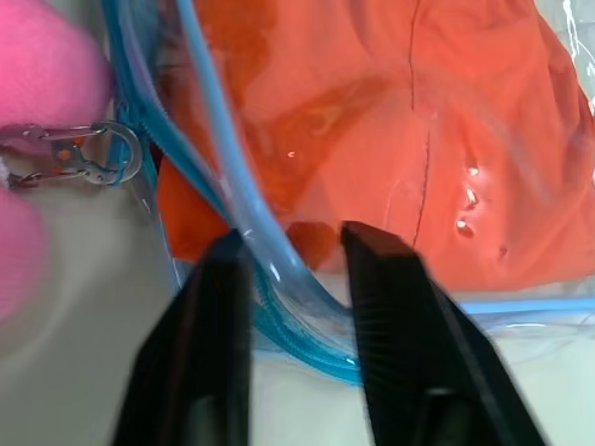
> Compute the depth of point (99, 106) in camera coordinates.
10.8 cm
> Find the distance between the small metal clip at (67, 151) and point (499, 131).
12.7 cm
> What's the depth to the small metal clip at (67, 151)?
11.1 cm
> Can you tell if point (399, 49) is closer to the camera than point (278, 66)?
No
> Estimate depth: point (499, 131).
15.4 cm
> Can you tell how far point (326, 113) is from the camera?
12.0 cm
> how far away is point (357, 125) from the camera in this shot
12.2 cm
